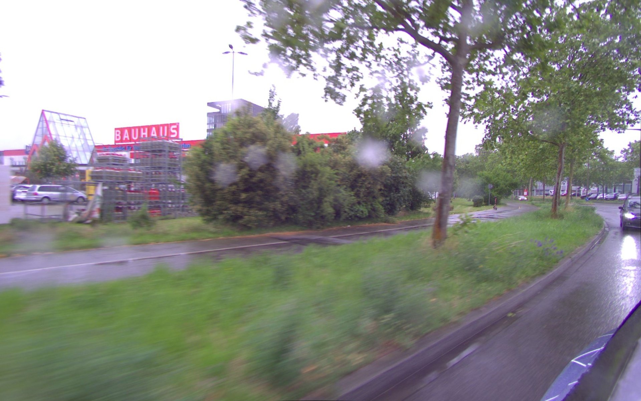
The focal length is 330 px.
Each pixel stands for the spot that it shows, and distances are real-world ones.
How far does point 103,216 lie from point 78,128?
2608 inches

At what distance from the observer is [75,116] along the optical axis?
66.2 m

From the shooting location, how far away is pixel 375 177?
15.4m

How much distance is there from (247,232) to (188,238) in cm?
195

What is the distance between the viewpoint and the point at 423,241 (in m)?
7.19

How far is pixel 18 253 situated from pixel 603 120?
3733cm

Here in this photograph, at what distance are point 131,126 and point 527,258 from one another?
224 ft

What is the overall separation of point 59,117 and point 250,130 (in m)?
70.8

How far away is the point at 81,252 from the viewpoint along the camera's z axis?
748 cm

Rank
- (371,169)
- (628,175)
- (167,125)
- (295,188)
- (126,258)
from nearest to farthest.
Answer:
(126,258) → (295,188) → (371,169) → (167,125) → (628,175)

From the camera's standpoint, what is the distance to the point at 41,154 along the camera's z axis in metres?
36.0

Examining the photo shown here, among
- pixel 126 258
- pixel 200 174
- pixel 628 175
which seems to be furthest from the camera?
pixel 628 175

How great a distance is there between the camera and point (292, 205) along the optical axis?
13.1 metres

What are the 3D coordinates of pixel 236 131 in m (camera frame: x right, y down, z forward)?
(-2.71, -2.14, 11.29)

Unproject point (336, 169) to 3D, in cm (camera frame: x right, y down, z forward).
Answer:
(92, -120, 1501)

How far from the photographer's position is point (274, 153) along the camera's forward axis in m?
11.4

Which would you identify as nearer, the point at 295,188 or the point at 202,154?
the point at 202,154

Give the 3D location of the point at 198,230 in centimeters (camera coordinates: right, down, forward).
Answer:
(-374, 102, 1053)

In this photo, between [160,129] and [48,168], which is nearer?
[48,168]

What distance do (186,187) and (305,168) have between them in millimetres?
4683

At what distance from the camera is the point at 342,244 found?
7842 mm

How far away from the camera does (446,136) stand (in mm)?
7175

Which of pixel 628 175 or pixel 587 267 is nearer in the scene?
pixel 587 267
